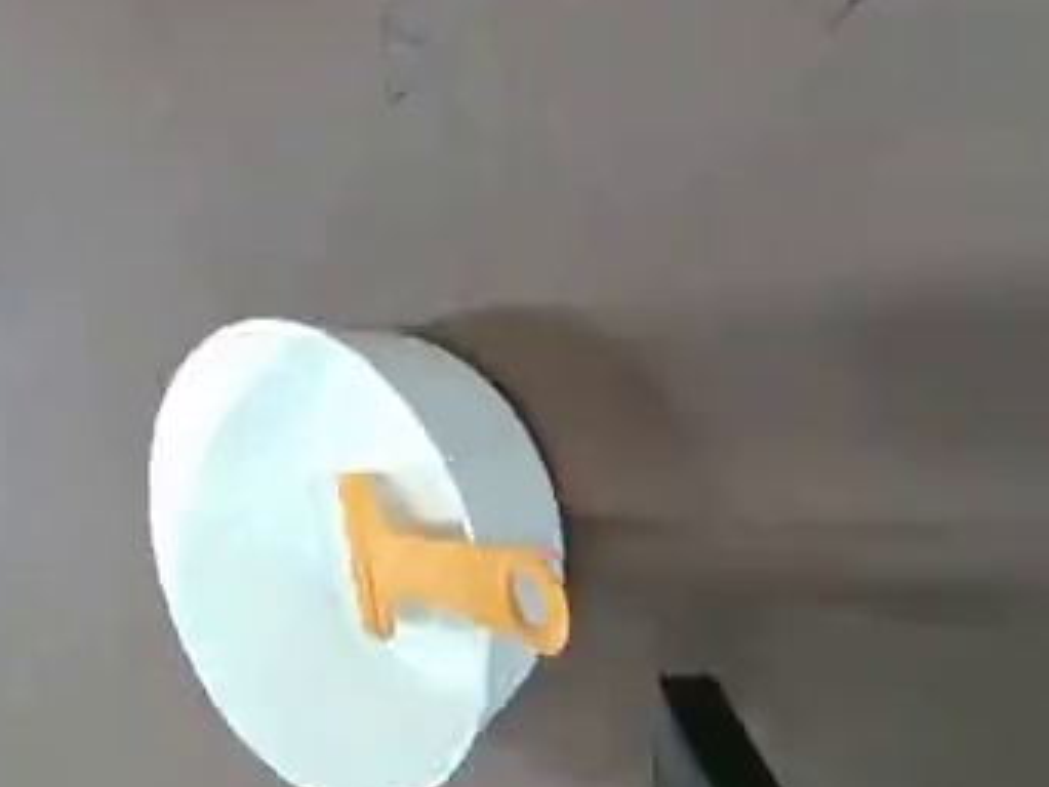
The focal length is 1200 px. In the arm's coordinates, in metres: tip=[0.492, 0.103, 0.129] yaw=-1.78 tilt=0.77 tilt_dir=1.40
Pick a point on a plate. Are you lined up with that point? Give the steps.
Plate: pixel (333, 557)
Spot straight below the gripper: (777, 463)
Gap right in the picture ~ -0.125 m
Gap up in the picture ~ -0.051 m
Picture right, in the arm's axes = (cos(yaw), sin(yaw)) = (cos(-1.78), sin(-1.78)) = (-0.208, -0.978)
Picture up, in the arm's axes = (-sin(yaw), cos(yaw)) = (0.978, -0.208)
Move = gap right * picture right + gap up * picture up = -0.125 * (-0.208, -0.978) + (-0.051) * (0.978, -0.208) = (-0.024, 0.133) m
New position = tip + move = (0.492, 0.103) + (-0.024, 0.133) = (0.468, 0.236) m
Length of the move = sqrt((-0.024)**2 + 0.133**2) = 0.135 m
Lined up (within 0.02 m)? 0.135 >= 0.02, so no
